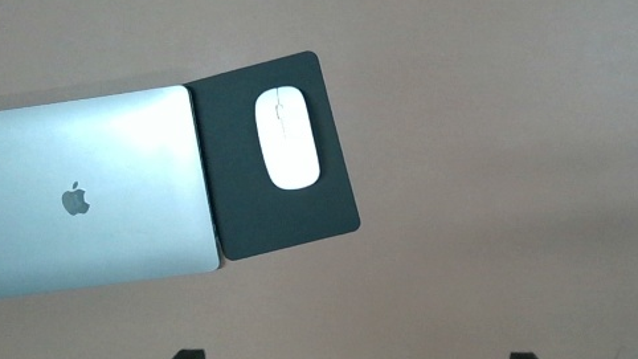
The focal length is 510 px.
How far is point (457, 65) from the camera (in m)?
0.567
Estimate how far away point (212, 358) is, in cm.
60.7
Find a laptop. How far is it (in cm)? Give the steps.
Pixel: (84, 191)
Edges: (67, 102), (92, 285)
Size in pixels = √((92 - 67)² + (285 - 102)²) = 185 px
Physical size ≈ 21.1 cm
Depth = focal length · physical size / size in pixels = 510 · 21.1 / 185 = 58.2 cm
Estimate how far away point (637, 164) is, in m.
0.579
